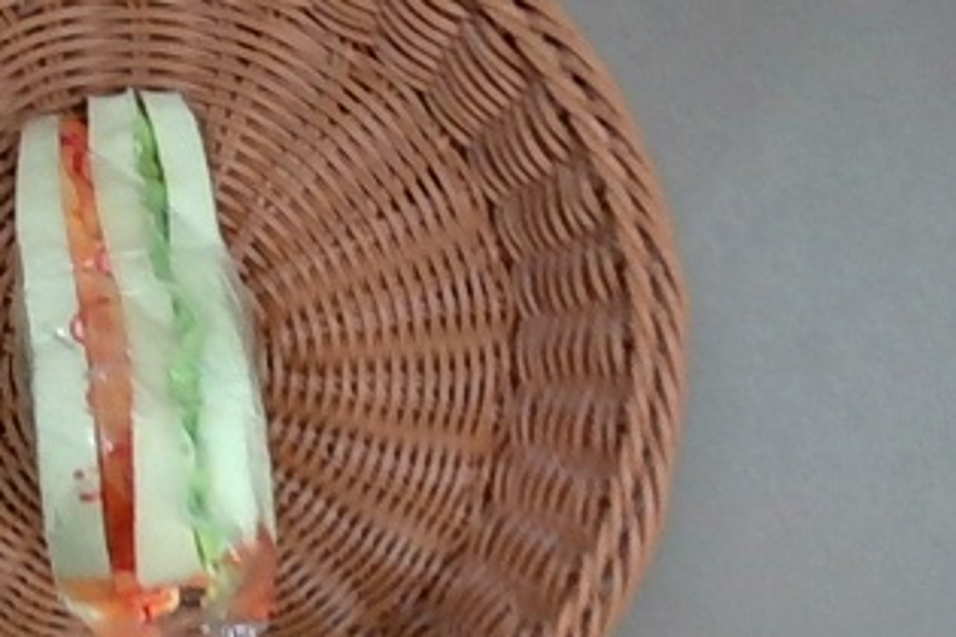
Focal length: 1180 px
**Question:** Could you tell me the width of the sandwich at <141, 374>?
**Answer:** 5.1 cm.

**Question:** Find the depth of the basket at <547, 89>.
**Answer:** 29.1 cm.

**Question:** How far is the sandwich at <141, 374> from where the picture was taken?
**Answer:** 26.1 cm.

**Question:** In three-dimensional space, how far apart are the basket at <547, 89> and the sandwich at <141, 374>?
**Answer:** 12.4 cm.

